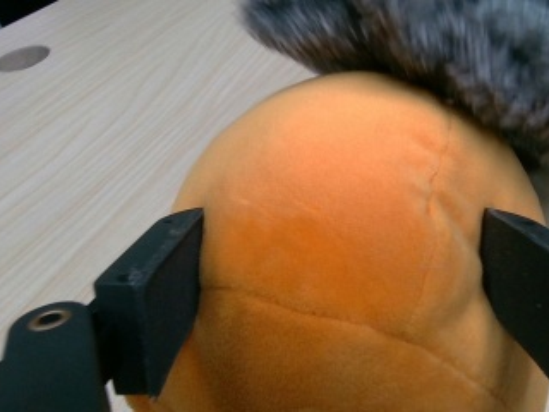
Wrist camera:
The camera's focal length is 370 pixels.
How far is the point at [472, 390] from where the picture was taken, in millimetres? about 73 millimetres
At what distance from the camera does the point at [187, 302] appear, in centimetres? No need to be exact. about 8 centimetres
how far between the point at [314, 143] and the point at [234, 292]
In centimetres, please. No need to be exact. about 4 centimetres
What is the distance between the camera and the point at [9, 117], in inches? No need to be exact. about 12 inches
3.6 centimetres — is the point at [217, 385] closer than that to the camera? nope
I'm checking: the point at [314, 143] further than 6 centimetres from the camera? yep
